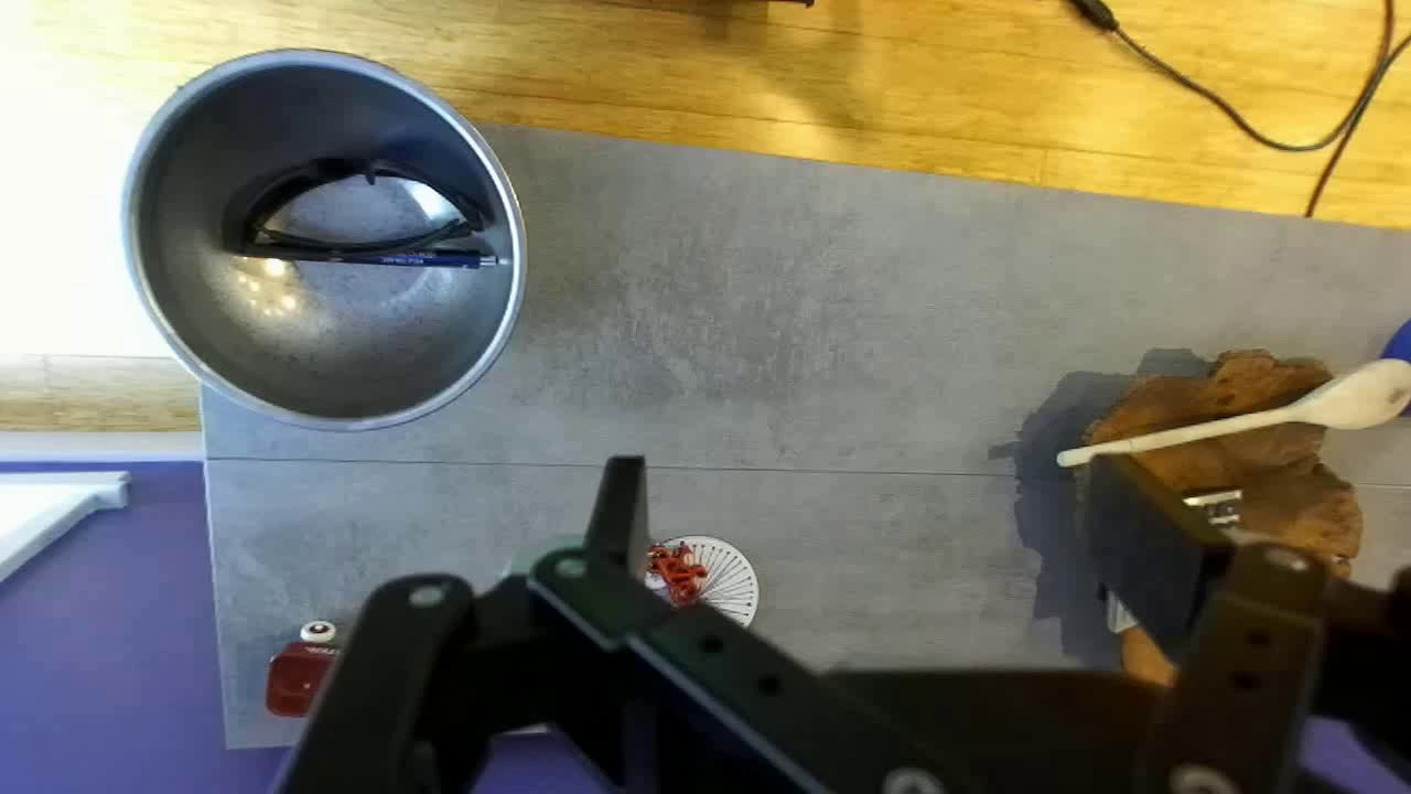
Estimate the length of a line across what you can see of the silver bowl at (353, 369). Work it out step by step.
True size ~ 19.4 cm
Edge pixels: (323, 52), (323, 422)
Apparent size = 422 - 52 = 370 px
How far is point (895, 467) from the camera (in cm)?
62.3
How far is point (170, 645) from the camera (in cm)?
71.8
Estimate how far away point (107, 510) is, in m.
0.984
